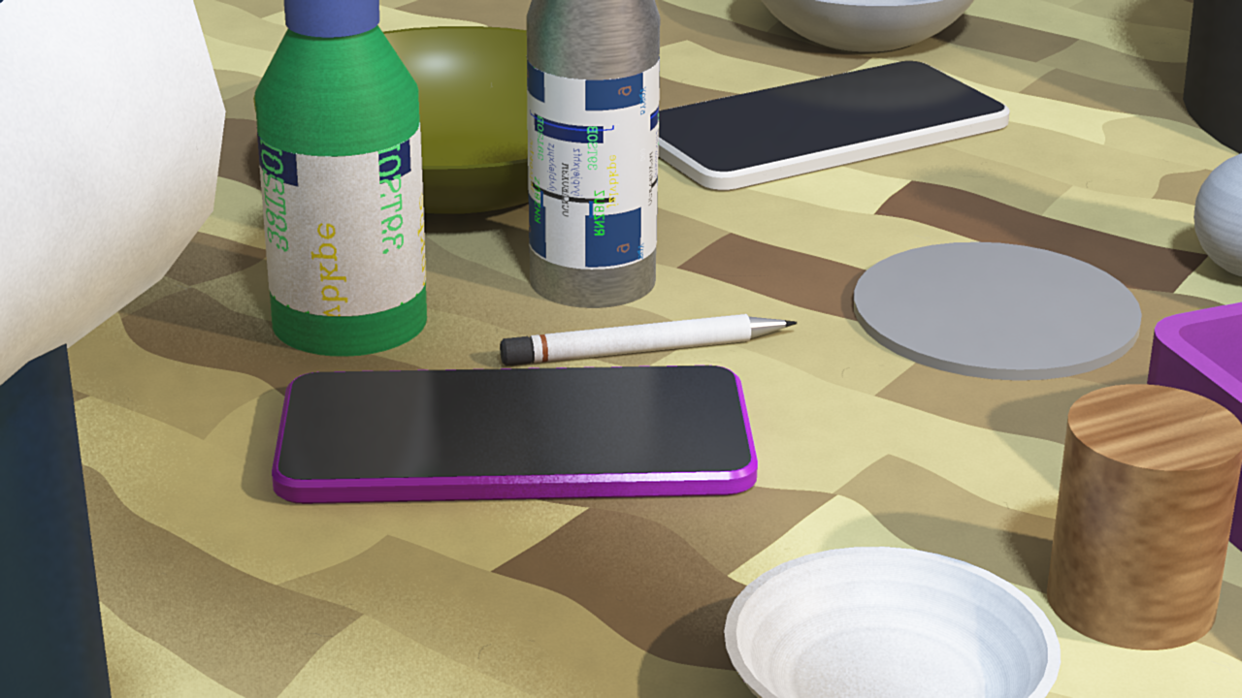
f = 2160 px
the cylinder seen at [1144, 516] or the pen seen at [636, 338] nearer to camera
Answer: cylinder
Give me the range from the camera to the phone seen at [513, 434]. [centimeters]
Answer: 65.3
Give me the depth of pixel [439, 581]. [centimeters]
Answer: 59.8
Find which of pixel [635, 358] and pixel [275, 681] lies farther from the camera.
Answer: pixel [635, 358]
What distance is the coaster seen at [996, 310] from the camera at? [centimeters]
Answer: 73.9
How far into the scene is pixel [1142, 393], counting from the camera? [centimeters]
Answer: 58.2
